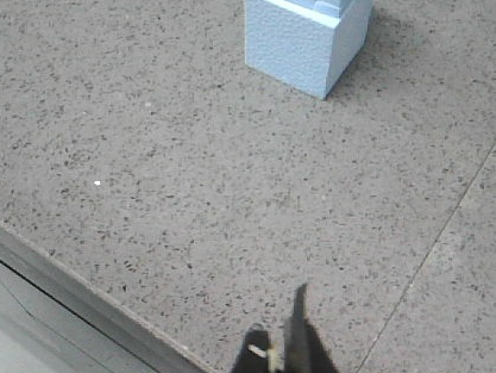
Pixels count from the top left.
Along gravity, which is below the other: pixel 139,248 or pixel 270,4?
pixel 139,248
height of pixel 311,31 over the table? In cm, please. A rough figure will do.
5 cm
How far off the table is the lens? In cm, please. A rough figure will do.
29 cm
